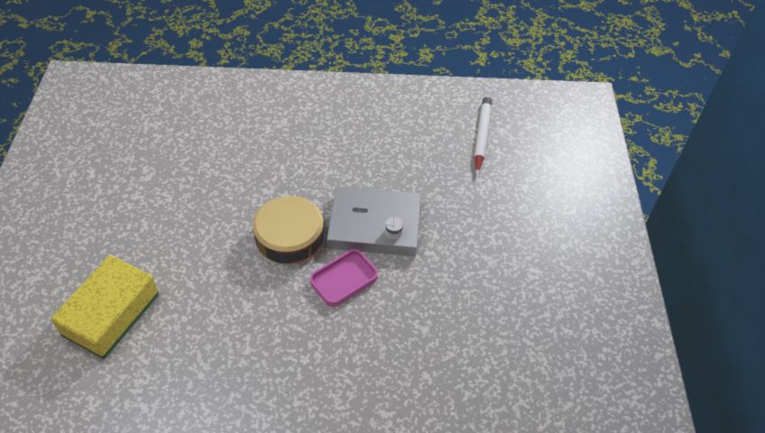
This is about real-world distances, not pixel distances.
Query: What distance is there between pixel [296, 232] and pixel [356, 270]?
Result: approx. 0.086 metres
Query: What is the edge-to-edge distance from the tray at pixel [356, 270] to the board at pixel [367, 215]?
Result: approx. 0.005 metres
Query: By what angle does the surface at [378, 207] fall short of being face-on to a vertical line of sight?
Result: approx. 0°
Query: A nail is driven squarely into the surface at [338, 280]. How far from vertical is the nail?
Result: approx. 0°
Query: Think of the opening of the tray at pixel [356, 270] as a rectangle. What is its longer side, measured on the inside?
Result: approx. 0.068 metres
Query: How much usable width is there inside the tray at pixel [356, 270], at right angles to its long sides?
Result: approx. 0.045 metres
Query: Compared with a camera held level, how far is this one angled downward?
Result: approx. 52°
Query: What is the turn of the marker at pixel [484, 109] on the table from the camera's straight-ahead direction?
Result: approx. 9°
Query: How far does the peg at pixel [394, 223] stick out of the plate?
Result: approx. 0.017 metres
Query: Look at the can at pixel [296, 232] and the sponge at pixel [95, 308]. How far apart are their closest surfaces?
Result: approx. 0.126 metres
